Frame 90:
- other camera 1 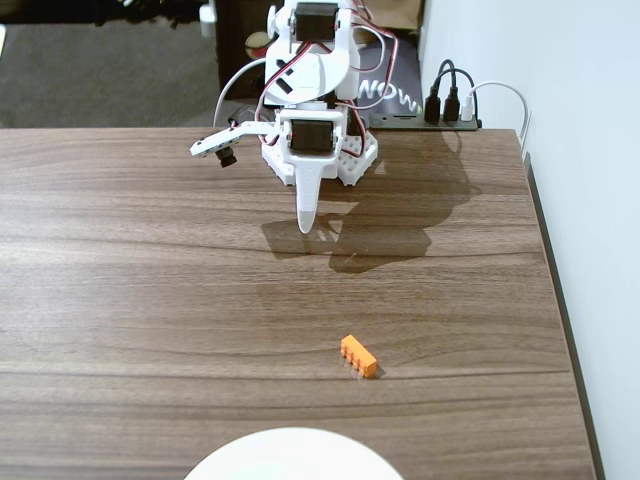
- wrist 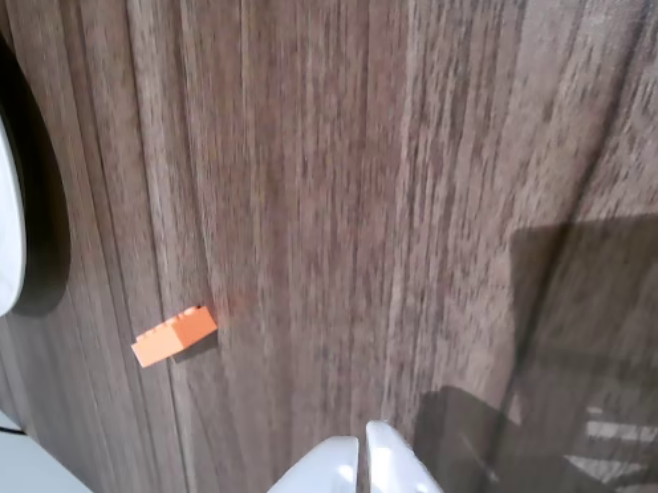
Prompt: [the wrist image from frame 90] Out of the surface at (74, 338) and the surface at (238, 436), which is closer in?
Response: The surface at (238, 436)

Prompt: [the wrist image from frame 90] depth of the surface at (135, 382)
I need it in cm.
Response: 22.5 cm

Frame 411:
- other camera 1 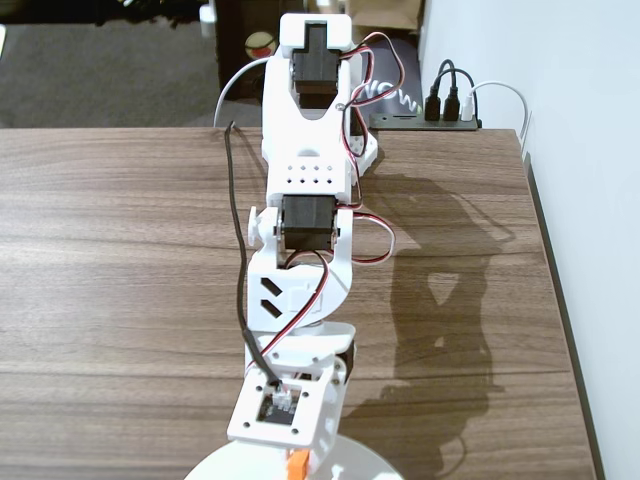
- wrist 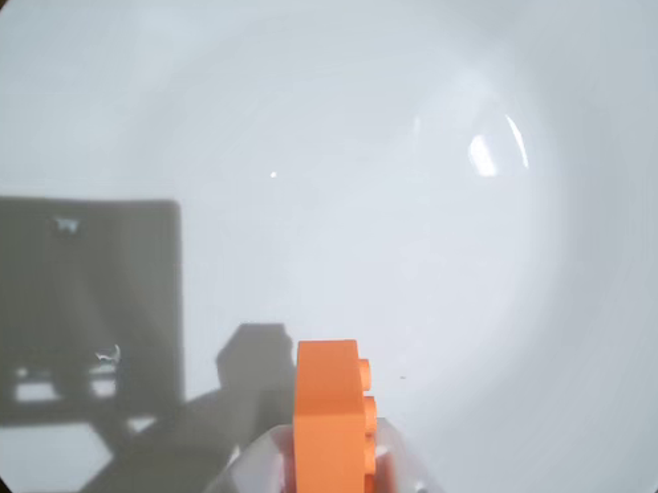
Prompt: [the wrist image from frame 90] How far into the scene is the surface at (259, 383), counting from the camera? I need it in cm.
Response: 17.1 cm

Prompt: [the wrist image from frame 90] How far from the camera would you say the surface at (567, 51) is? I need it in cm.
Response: 9.1 cm

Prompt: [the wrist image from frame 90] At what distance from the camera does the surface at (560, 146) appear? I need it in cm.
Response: 9.6 cm

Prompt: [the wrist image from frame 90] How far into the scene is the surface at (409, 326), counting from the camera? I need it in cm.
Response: 12.6 cm

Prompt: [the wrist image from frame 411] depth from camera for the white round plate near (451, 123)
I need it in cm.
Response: 13.3 cm

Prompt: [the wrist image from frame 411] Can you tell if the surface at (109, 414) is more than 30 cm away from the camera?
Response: No

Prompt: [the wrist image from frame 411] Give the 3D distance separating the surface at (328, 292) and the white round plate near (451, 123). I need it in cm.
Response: 5.9 cm

